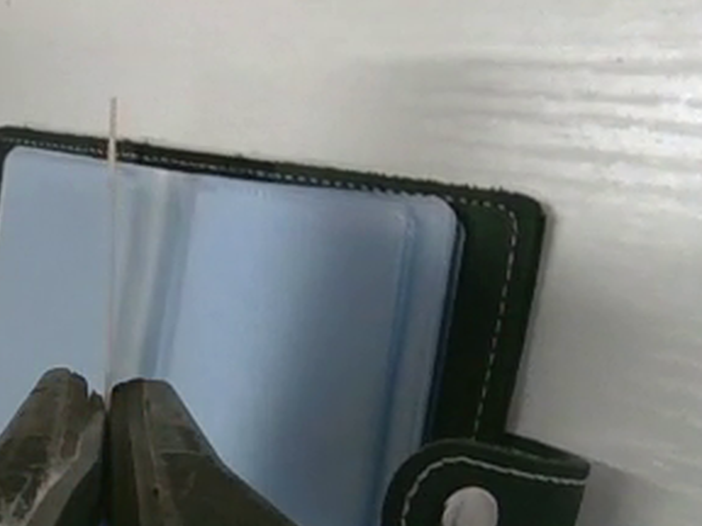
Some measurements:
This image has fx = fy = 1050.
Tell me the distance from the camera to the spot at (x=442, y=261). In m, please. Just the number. 0.193
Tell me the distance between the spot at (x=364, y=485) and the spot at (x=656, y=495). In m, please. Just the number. 0.050
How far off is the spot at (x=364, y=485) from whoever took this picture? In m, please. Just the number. 0.198
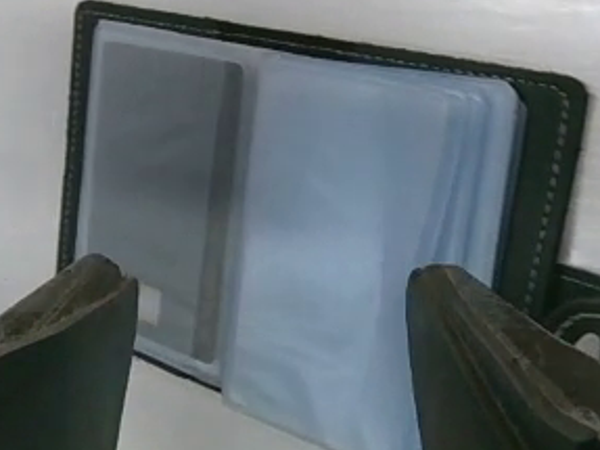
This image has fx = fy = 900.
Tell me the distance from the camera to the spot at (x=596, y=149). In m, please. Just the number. 0.195
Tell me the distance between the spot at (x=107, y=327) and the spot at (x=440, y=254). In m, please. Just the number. 0.103
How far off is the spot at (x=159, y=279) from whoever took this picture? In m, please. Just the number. 0.273
